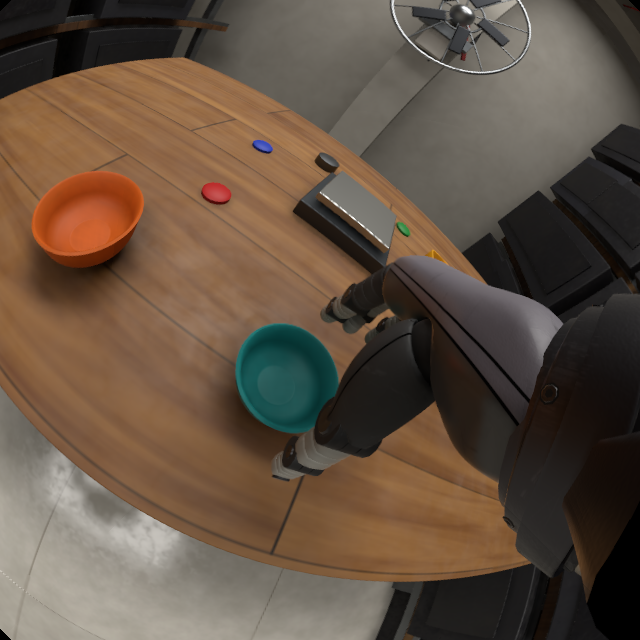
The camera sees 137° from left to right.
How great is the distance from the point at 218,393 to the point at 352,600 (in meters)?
1.37

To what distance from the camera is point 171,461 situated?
0.15 metres

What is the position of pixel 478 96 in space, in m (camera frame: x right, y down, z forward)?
(1.340, -1.890, 1.414)

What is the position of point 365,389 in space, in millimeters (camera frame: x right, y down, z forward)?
(14, 21, 80)

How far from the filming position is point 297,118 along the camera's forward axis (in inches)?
22.04

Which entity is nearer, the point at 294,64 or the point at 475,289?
the point at 475,289

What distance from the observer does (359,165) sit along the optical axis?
0.59 metres

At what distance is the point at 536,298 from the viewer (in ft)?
3.86

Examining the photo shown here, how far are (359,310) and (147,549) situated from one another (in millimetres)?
1048

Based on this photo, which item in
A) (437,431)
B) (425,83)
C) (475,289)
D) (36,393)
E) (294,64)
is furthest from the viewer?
(294,64)

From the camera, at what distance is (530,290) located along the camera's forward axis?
1246mm

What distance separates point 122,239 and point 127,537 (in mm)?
989

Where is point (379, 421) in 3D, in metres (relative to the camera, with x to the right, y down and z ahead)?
(0.019, 0.032, 0.080)

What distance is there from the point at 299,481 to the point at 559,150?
3005 millimetres

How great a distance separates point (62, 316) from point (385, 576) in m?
0.38

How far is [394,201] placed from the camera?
592mm

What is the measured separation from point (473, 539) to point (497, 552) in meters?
0.12

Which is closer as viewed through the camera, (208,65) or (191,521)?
(191,521)

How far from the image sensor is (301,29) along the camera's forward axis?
1378 mm

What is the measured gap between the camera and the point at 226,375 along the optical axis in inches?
7.99

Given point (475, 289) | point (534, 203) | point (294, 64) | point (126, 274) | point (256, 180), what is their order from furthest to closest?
point (294, 64) > point (534, 203) > point (256, 180) > point (126, 274) > point (475, 289)

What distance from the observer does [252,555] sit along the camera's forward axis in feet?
0.46
